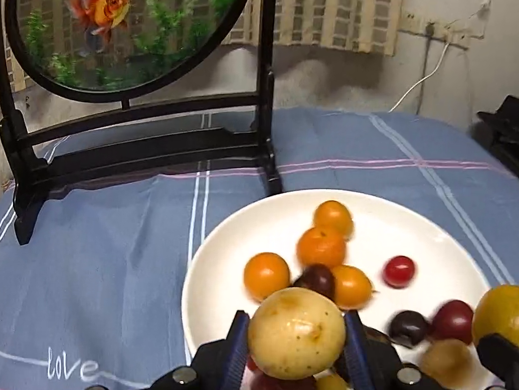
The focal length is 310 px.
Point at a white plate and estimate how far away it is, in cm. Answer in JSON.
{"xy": [221, 262], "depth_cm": 25.0}
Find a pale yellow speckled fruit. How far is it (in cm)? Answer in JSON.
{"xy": [296, 332], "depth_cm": 9.9}
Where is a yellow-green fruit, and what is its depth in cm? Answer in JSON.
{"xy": [510, 317], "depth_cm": 10.3}
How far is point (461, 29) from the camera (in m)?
0.84
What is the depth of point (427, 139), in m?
0.48
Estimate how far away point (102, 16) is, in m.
0.21
